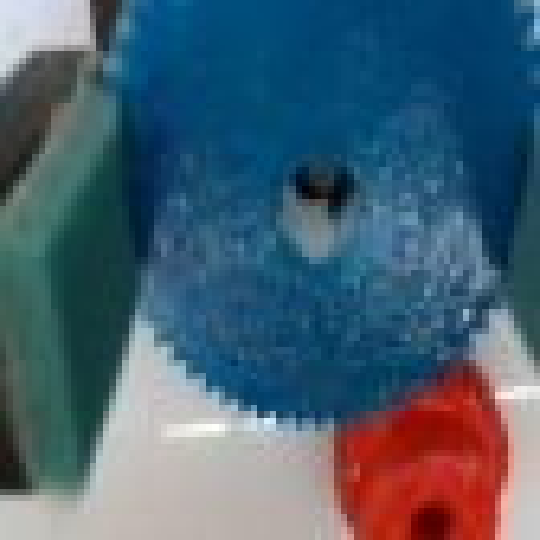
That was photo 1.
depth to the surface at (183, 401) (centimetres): 34
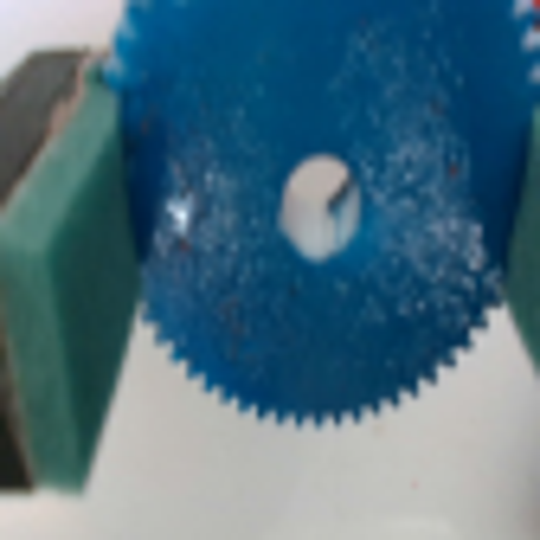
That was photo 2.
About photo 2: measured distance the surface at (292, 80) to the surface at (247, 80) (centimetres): 1
